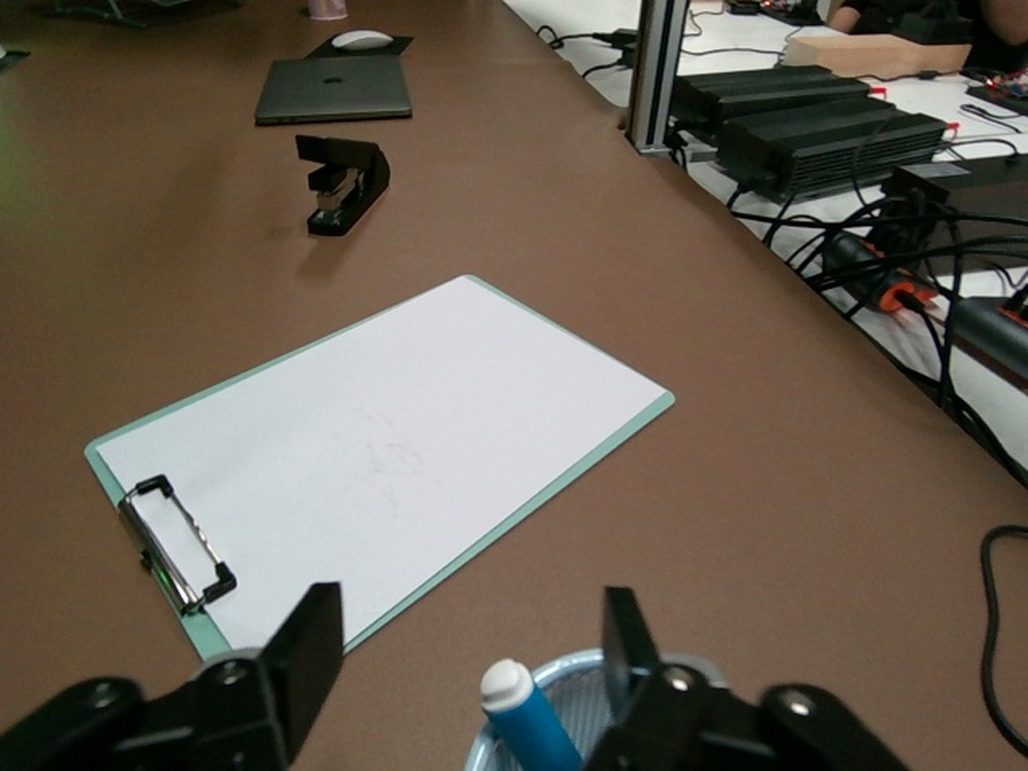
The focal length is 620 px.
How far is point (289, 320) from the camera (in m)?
0.48
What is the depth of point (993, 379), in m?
0.46
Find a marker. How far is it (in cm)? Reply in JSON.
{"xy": [522, 720], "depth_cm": 15.8}
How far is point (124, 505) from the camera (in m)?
0.34
